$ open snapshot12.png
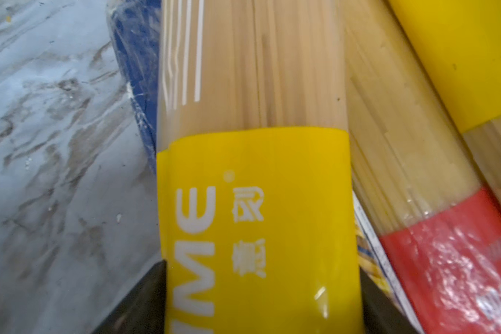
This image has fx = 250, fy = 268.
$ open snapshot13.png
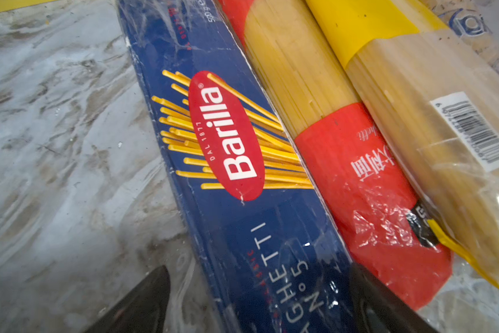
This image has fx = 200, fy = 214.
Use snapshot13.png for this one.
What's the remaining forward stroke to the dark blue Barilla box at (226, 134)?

5.1cm

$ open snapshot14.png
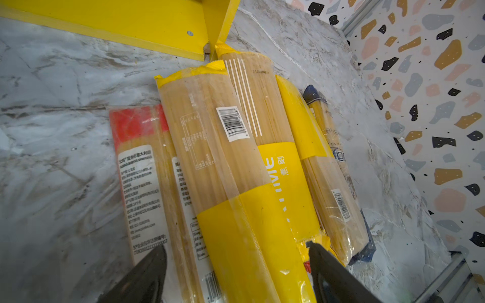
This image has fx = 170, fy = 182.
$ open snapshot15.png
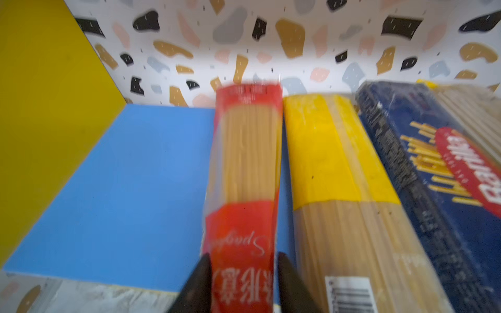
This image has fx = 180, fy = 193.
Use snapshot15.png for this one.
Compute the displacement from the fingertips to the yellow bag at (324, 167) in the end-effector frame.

6.7cm right, 1.9cm up, 6.8cm forward

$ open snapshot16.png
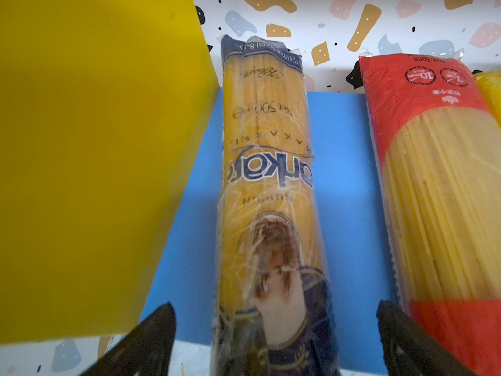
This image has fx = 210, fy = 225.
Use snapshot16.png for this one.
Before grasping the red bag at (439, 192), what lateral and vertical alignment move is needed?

9.1cm right, 3.5cm up

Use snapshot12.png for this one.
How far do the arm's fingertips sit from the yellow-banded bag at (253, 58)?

7.6cm

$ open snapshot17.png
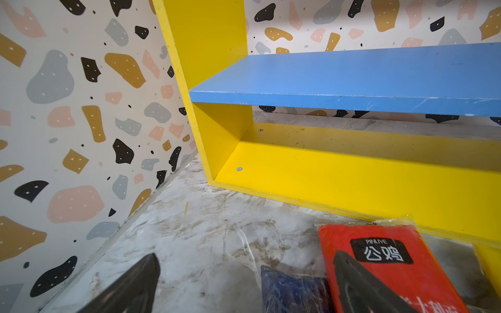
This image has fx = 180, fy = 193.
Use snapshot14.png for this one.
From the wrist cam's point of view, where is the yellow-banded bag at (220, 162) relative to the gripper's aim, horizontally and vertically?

1.5cm left, 1.6cm up

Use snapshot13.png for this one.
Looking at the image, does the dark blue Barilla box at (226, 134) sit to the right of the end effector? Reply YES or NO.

NO

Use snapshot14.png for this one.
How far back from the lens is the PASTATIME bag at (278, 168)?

19.6cm

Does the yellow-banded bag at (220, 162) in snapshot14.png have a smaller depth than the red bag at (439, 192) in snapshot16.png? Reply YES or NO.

NO

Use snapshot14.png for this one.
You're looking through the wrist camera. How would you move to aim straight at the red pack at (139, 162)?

9.4cm left, 1.1cm up

